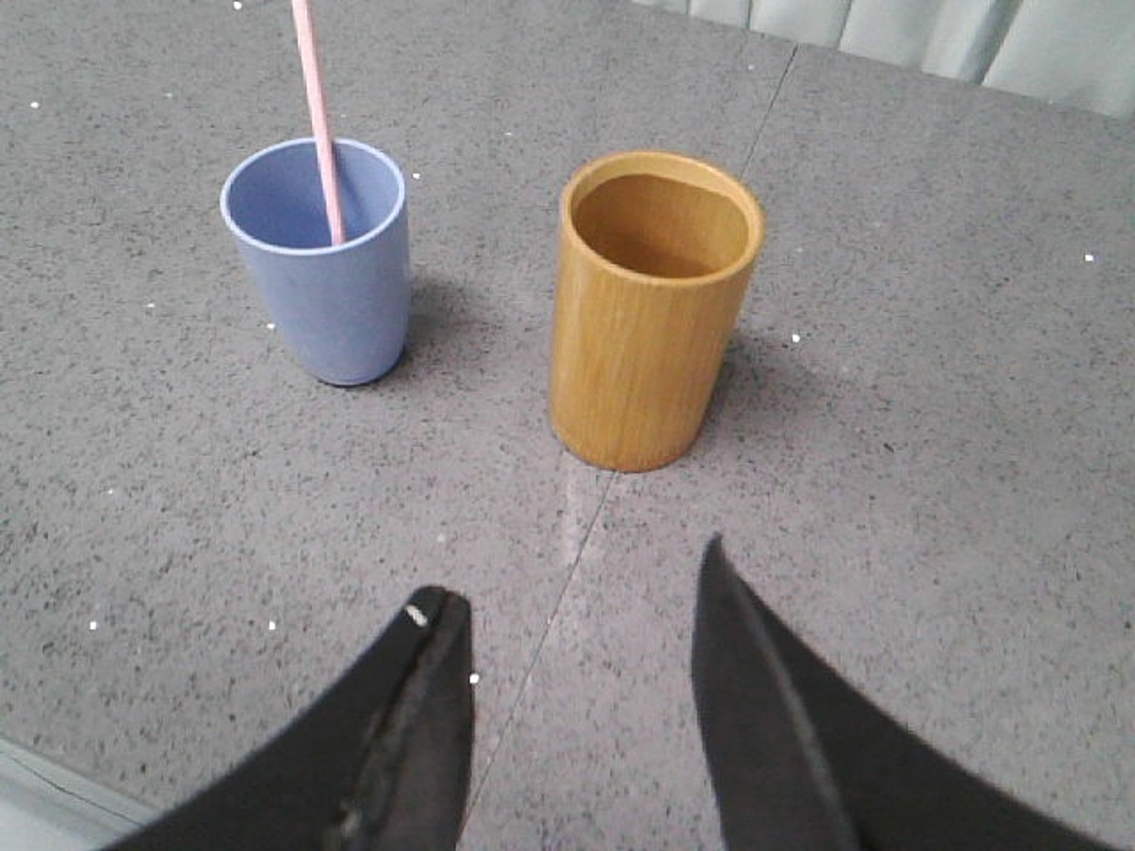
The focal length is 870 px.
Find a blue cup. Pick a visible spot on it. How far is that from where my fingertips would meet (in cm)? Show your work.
Where the fingertips would meet: at (584, 644), depth ≈ 11.7 cm
Blue cup: at (337, 300), depth ≈ 38.5 cm
Ahead = object depth − fingertip depth = 38.5 − 11.7 = 26.8 cm
Right of the fingertips ≈ -10.2 cm
Down from the fingertips ≈ -7.8 cm
Total distance = √(ahead² + right² + down²) = √(26.8² + (-10.2)² + (-7.8)²) = 29.7 cm
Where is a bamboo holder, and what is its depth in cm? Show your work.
Location: (660, 231)
Opposite edges: (647, 468), (666, 153)
Apparent span = √((666 − 647)² + (468 − 153)²) = 316 px
Physical span ≈ 14.6 cm
Depth = focal length × physical span ÷ apparent span = 870 × 14.6 ÷ 316 = 40.2 cm
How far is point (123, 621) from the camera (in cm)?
37.0
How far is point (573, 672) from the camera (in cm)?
36.6
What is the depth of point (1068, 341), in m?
0.498
